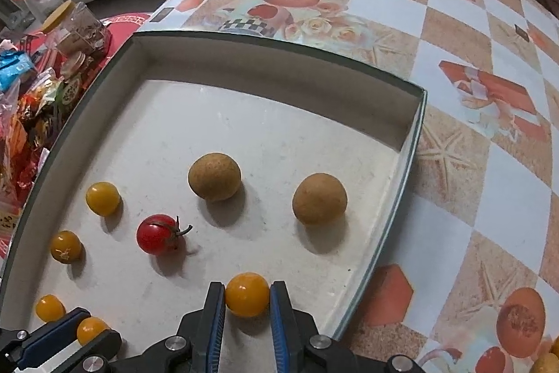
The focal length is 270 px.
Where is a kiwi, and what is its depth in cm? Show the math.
Location: (319, 200)
Edges: (293, 212), (343, 186)
Size in pixels = √((343 - 293)² + (212 - 186)²) = 56 px
Actual size ≈ 2.5 cm
Depth = focal length · actual size / size in pixels = 270 · 2.5 / 56 = 12.1 cm
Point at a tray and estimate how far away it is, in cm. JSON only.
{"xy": [290, 110], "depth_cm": 15.0}
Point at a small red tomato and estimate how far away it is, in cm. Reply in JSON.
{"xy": [159, 232], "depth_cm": 13.0}
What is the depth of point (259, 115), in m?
0.154
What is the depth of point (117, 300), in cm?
15.0
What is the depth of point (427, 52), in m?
0.136
